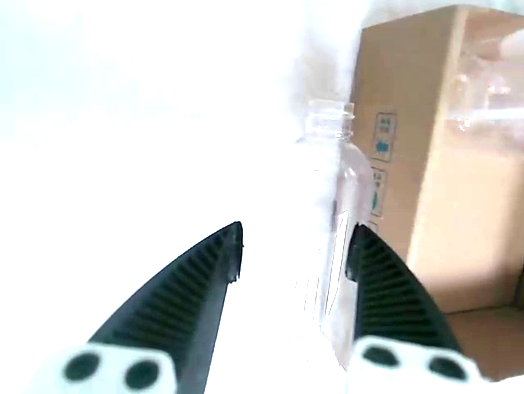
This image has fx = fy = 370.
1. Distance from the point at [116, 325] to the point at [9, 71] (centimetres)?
about 10.3 centimetres
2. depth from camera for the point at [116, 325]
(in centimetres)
about 8.8 centimetres
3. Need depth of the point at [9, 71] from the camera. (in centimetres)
about 13.1 centimetres
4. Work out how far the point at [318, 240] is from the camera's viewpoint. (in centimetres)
about 18.8 centimetres
